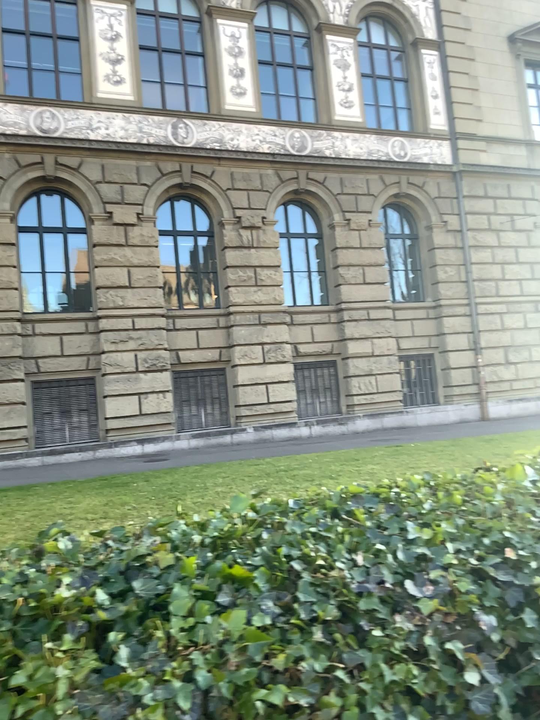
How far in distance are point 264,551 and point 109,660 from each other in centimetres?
45

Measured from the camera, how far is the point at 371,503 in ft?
5.79

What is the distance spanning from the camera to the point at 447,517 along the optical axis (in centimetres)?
167

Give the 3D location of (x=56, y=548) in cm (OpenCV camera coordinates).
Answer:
(-54, 50, 151)

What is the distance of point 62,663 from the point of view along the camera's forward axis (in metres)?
1.12

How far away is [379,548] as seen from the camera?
1.50 m

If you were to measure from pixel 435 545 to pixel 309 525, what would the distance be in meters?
0.33

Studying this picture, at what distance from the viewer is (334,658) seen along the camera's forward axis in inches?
46.9

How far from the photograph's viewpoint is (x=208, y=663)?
45.0 inches

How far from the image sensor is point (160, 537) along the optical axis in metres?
1.64

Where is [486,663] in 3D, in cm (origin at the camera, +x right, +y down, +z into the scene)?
(46, 66, 126)

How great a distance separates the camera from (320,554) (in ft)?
4.77

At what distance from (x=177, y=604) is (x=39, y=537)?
0.55 m

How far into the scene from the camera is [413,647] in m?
1.25

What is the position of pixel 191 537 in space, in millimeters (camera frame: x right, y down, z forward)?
(-208, 496, 1598)
